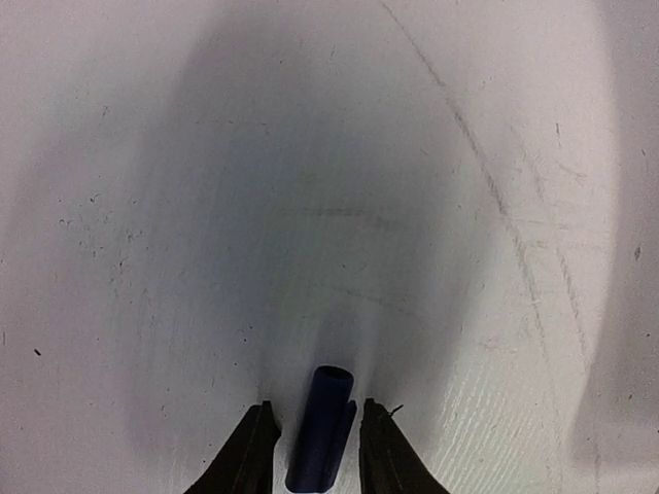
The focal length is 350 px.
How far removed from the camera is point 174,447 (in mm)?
96

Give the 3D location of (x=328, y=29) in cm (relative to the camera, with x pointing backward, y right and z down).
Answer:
(-9.6, 0.3, -6.6)

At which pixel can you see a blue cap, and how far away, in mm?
[321, 432], 91 mm

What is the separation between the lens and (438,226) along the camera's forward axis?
0.322 feet

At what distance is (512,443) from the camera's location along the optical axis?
0.101 m

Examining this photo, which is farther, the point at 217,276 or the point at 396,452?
the point at 217,276

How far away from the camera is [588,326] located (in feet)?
0.333

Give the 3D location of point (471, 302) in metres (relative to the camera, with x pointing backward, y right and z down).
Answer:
(-0.099, 0.046, 0.019)

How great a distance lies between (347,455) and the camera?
3.87 inches

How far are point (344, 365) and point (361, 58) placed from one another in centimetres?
9.2

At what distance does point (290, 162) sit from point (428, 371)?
0.074 m

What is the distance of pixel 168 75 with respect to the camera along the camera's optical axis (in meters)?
0.094

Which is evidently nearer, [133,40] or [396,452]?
[396,452]

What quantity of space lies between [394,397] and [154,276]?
0.081 metres

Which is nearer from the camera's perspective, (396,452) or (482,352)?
(396,452)

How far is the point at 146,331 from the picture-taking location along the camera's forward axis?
0.313 feet

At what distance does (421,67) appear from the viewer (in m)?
0.097

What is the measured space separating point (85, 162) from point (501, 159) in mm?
133
